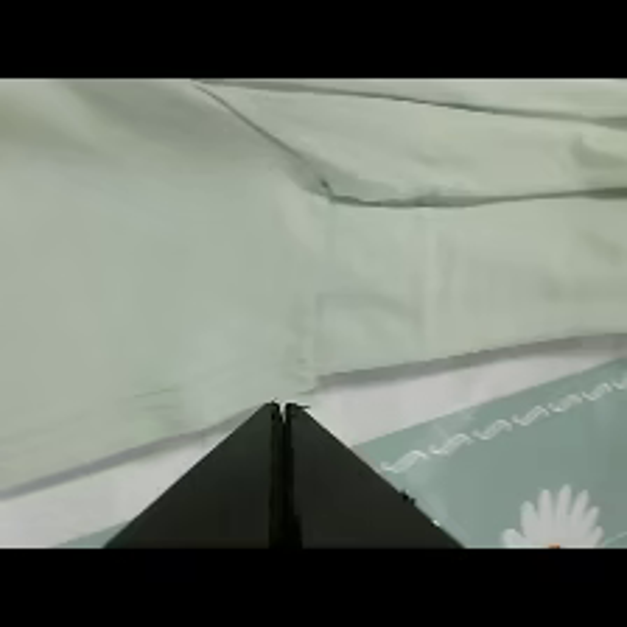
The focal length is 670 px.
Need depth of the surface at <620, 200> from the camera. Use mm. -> 472 mm
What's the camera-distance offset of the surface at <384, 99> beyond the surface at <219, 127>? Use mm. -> 50 mm
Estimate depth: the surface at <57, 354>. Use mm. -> 269 mm
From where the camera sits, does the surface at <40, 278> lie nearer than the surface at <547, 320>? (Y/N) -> Y
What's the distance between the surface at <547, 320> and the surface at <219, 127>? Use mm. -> 257 mm
